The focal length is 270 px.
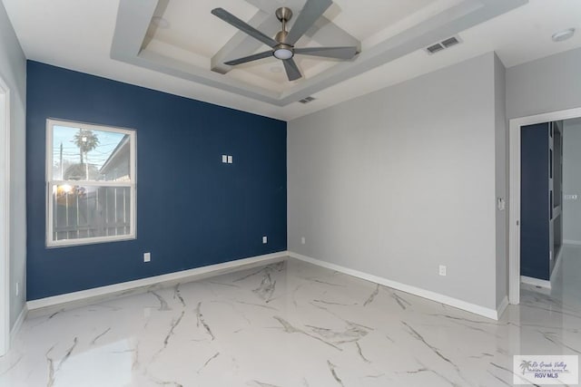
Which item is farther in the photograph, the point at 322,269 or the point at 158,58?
the point at 322,269

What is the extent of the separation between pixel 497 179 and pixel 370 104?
1.84 metres

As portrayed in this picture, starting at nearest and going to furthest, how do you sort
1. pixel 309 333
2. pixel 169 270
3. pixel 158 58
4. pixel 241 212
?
pixel 309 333, pixel 158 58, pixel 169 270, pixel 241 212

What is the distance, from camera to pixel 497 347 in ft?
7.11

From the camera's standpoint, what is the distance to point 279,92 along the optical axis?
4125 millimetres

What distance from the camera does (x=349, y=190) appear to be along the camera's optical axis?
415 centimetres

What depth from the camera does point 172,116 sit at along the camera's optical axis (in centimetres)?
386

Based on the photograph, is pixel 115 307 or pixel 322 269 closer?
pixel 115 307

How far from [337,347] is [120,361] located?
169 cm

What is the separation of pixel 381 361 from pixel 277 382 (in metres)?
0.81

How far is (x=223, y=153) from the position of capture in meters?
4.41

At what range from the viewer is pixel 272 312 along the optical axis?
9.30ft

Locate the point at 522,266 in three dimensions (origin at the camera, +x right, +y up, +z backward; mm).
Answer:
(3236, -1013, -3711)

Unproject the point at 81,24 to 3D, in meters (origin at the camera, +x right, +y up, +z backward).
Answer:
(-1.80, 1.46, -2.29)

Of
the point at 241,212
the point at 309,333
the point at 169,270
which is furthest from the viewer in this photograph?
the point at 241,212

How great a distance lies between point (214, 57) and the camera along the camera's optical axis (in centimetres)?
331

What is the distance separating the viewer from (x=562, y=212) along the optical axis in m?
6.26

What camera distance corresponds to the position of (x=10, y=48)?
7.41 ft

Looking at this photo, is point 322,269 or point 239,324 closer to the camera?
point 239,324

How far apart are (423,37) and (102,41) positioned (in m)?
3.02

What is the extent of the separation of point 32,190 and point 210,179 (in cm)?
205

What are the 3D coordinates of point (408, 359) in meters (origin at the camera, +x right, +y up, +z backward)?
(0.91, -1.27, -2.04)

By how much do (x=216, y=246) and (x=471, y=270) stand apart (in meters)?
3.46
